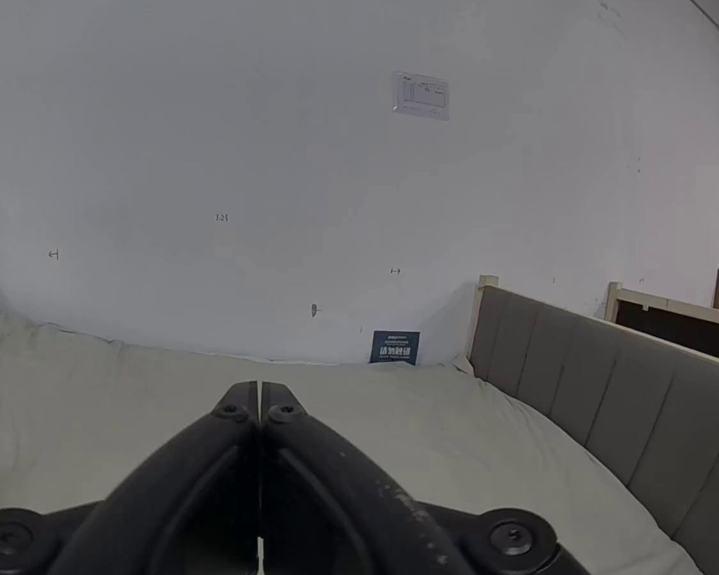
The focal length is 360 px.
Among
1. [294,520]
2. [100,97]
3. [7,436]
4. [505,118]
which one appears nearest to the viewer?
[294,520]

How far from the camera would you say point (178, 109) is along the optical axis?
101.6 cm

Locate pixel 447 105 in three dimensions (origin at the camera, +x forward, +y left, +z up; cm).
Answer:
(124.0, -36.1, 65.8)

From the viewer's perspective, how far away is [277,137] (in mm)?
1117

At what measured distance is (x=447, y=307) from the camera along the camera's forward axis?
136.6 centimetres

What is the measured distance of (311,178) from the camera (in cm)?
116.9

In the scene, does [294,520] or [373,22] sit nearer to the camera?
[294,520]

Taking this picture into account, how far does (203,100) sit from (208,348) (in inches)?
34.31

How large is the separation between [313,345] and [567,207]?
121.2cm

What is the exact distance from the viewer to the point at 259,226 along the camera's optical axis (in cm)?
115.5

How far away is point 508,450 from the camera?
760 millimetres

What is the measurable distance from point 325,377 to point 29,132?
4.667 feet

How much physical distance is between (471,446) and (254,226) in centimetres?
91.1

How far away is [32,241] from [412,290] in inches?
56.82

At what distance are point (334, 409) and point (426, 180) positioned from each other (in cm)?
83.0

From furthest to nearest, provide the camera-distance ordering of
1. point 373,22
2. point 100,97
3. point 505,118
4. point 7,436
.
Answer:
point 505,118
point 373,22
point 100,97
point 7,436

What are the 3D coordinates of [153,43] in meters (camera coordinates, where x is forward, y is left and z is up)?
(0.939, 0.702, 0.869)

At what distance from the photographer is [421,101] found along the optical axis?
1214 millimetres

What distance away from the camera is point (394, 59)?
3.816ft

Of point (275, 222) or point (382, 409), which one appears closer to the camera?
point (382, 409)

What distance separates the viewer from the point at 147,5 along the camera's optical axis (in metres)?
0.895

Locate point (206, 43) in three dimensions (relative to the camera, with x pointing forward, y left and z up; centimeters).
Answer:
(99.1, 50.3, 85.4)
